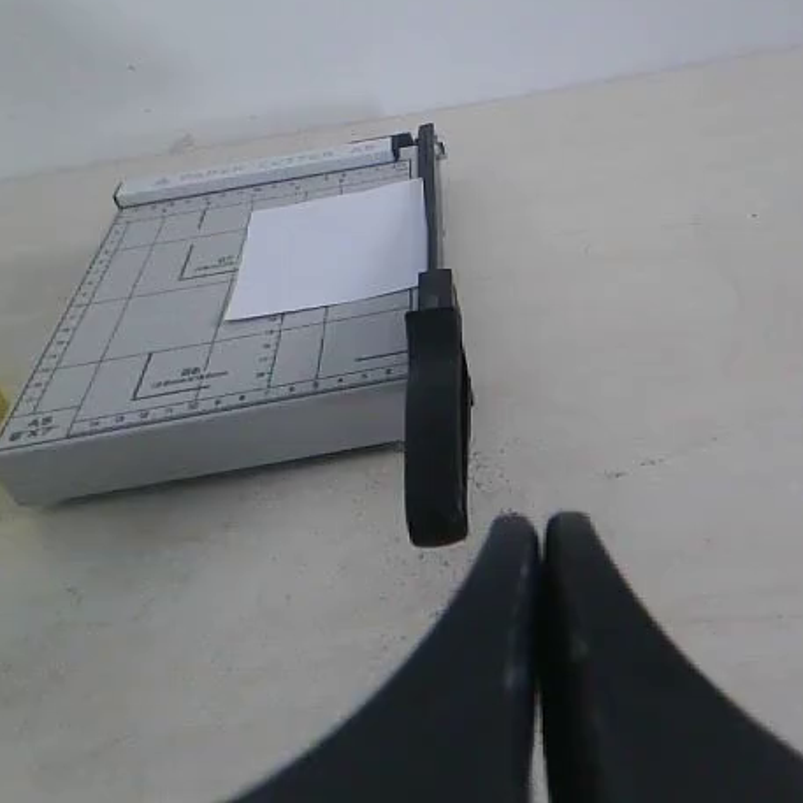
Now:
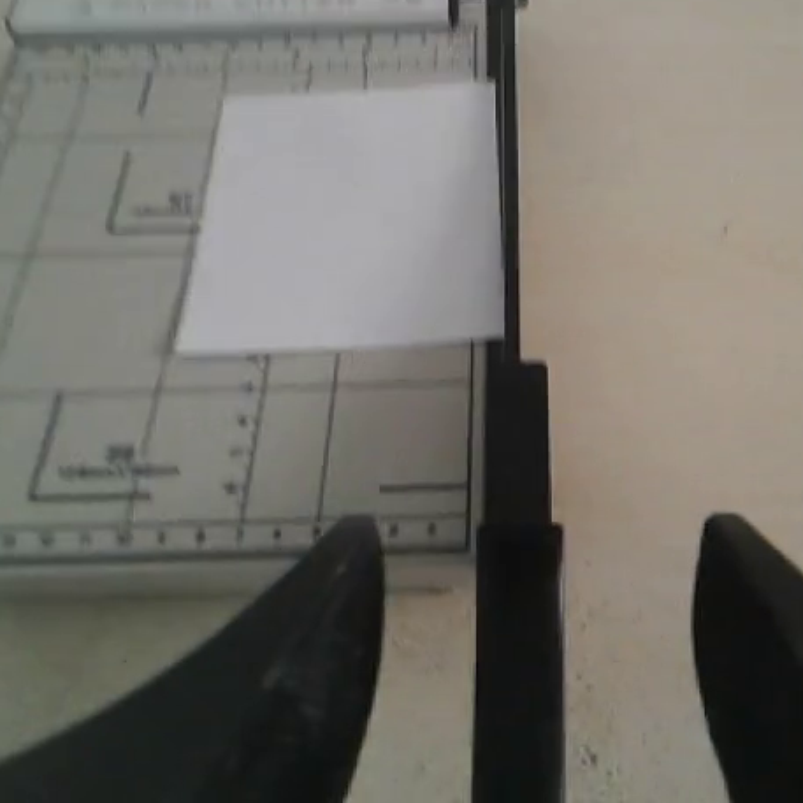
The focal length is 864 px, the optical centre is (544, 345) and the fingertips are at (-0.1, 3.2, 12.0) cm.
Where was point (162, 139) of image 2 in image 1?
[213, 236]
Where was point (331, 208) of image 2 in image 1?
[320, 246]
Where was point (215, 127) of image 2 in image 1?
[246, 225]
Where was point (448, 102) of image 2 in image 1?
[393, 190]
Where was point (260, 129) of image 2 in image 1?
[276, 220]
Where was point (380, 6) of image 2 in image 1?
[349, 155]
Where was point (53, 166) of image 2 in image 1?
[144, 257]
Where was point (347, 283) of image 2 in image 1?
[331, 277]
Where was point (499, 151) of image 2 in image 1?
[426, 203]
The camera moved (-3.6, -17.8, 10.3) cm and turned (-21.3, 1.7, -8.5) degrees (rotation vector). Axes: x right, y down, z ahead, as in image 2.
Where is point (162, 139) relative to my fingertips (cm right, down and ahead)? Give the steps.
Same point in image 1: (213, 236)
Lens distortion: small
With the camera's turn undone = (213, 236) rotated by (21.3, -1.7, 8.5) degrees = (183, -188)
Disparity in y = -188 - 139 = -327 px
Pixels from centre = -188 - 345 = -533 px
Depth = (focal length × move down - pixels from centre × move ahead) / disparity = (864 × (-17.8) - (-533) × 10.3) / (-327) = (-15379.2 - (-5489.9)) / (-327) = -9889.3 / (-327) = 30.2 cm
Right of the camera = (x - centre x) × depth / focal length = (162 - 544) × 30.2 / 864 = -13.4 cm
Down from the camera = (y - centre y) × depth / focal length = (139 - 345) × 30.2 / 864 = -7.2 cm
From the fingertips = (right, down, depth) - fingertips = (-13.4, -7.2, 30.2) - (-0.1, 3.2, 12.0) = (-13.3, -10.4, 18.2) cm
Is that point where the fingertips would close? no
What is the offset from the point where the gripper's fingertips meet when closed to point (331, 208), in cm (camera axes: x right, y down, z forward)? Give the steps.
Same point in image 1: (320, 246)
Lens distortion: small
With the camera's turn undone = (320, 246) rotated by (21.3, -1.7, 8.5) degrees = (306, -154)
Disparity in y = -154 - 208 = -362 px
Pixels from centre = -154 - 345 = -499 px
Depth = (focal length × move down - pixels from centre × move ahead) / disparity = (864 × (-17.8) - (-499) × 10.3) / (-362) = (-15379.2 - (-5139.7)) / (-362) = -10239.5 / (-362) = 28.3 cm
Right of the camera = (x - centre x) × depth / focal length = (331 - 544) × 28.3 / 864 = -7.0 cm
Down from the camera = (y - centre y) × depth / focal length = (208 - 345) × 28.3 / 864 = -4.5 cm
From the fingertips = (right, down, depth) - fingertips = (-7.0, -4.5, 28.3) - (-0.1, 3.2, 12.0) = (-6.9, -7.7, 16.3) cm
Is that point where the fingertips would close? no
